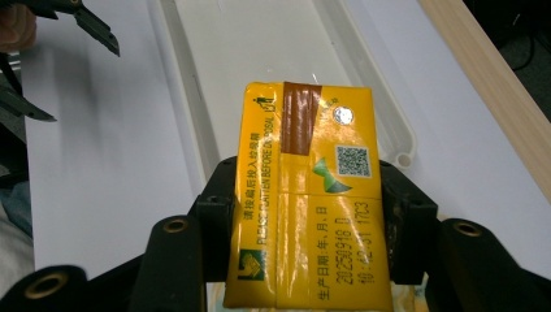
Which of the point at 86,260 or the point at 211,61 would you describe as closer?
the point at 86,260

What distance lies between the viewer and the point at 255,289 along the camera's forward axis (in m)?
0.070

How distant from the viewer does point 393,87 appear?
0.339 metres

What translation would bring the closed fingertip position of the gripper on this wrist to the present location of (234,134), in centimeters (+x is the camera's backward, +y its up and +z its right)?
(-19.1, 3.0, -5.2)

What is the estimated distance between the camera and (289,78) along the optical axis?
333 millimetres

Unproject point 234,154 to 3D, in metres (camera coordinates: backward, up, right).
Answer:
(-0.296, 0.002, -0.042)

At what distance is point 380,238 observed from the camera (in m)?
0.075

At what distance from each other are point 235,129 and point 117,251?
16.3cm

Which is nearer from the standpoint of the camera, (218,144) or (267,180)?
(267,180)

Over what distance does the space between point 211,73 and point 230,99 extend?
1.66 inches

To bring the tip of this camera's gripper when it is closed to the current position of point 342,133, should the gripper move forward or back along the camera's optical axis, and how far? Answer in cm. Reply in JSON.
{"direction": "back", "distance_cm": 2.7}

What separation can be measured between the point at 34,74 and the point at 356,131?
384 mm

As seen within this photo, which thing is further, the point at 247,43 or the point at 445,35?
the point at 445,35

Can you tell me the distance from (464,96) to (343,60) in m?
0.153

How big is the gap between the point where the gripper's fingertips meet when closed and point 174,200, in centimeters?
20.1

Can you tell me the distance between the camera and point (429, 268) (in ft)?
0.235

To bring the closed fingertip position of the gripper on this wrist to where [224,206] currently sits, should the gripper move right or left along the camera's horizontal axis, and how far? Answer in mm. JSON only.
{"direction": "left", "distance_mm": 22}

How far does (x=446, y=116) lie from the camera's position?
0.330m

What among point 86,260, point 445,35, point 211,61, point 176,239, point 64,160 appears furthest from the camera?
point 445,35

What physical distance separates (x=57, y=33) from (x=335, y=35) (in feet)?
1.111

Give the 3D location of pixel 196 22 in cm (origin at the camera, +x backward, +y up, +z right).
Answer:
(-35.5, 16.8, -9.9)

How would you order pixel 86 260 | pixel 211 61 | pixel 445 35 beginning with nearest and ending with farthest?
1. pixel 86 260
2. pixel 211 61
3. pixel 445 35

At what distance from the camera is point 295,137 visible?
85mm

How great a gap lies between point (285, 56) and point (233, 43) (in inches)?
2.61

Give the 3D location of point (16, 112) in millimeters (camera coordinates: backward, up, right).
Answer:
(-219, 34, -202)

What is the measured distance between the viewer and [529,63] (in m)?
1.263

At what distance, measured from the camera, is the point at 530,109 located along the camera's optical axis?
0.363m
